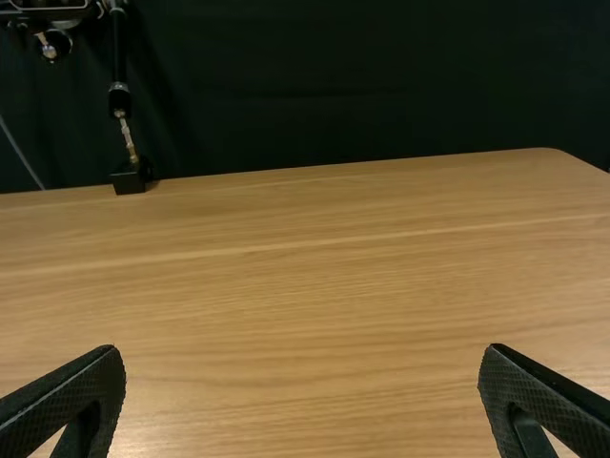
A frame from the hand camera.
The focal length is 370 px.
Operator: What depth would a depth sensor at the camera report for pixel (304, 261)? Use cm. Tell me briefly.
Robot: 39.3 cm or so.
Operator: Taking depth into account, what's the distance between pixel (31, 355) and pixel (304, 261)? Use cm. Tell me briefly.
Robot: Straight line: 25.5 cm.
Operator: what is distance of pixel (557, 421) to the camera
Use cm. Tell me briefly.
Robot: Estimated at 6.6 cm.
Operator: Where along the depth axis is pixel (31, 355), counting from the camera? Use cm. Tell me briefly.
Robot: Roughly 30.6 cm.
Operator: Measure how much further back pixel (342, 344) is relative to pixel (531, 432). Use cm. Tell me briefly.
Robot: Approximately 21.5 cm.
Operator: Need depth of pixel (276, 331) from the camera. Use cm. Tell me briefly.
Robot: That's 31.1 cm.
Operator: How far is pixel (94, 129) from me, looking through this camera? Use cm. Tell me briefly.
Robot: It's about 67.2 cm away.
